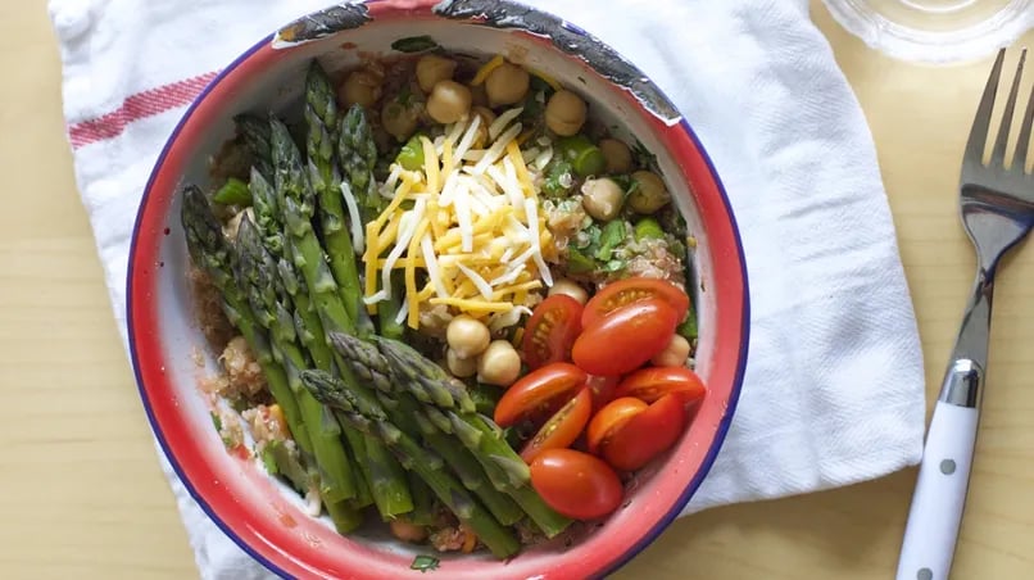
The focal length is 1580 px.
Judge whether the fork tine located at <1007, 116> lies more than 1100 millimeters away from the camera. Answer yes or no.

no

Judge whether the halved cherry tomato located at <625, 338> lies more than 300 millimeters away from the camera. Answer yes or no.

yes

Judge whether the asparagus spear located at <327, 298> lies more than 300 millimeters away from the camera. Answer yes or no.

yes

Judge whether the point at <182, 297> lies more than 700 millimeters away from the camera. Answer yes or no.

no

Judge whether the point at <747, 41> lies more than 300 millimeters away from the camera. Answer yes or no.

yes

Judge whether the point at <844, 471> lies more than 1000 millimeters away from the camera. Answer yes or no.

no

